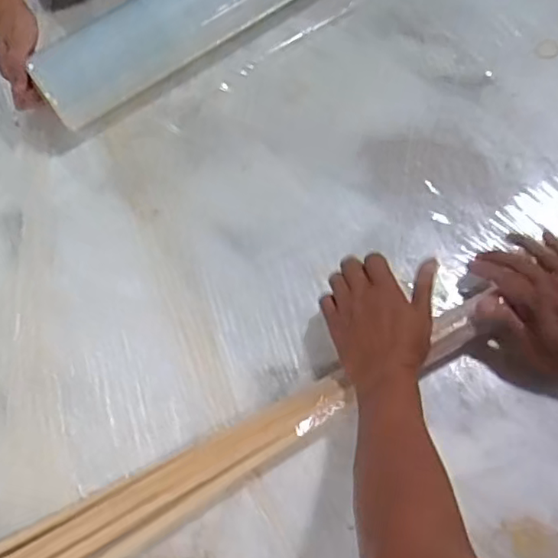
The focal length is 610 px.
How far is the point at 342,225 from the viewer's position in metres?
0.755

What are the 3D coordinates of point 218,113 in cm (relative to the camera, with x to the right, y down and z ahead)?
(-7.9, -22.0, 83.9)

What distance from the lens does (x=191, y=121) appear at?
83.2 centimetres

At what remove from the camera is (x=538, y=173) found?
76.1 centimetres

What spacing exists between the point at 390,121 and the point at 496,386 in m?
0.373

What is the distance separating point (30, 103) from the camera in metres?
0.837

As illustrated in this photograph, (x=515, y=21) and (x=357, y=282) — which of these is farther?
(x=515, y=21)

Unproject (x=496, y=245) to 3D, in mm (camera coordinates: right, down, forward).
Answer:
(257, -39, 712)

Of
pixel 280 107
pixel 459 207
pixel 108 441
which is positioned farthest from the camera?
pixel 280 107

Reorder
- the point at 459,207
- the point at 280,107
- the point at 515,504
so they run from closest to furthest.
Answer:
the point at 515,504, the point at 459,207, the point at 280,107

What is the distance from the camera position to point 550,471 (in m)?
0.618

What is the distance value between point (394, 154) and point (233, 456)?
0.429 m

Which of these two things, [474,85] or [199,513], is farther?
[474,85]

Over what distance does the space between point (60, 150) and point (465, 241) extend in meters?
0.541

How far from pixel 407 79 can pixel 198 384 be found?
503 millimetres

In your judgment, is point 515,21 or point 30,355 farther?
point 515,21

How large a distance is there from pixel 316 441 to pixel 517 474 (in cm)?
21.6

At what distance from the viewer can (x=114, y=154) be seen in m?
0.829

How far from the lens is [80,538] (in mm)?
622

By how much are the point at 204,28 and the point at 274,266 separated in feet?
1.132

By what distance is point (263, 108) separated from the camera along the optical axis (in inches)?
32.79

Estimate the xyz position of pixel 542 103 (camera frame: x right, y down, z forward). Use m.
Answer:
(0.343, -0.227, 0.790)

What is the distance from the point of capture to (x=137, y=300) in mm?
740
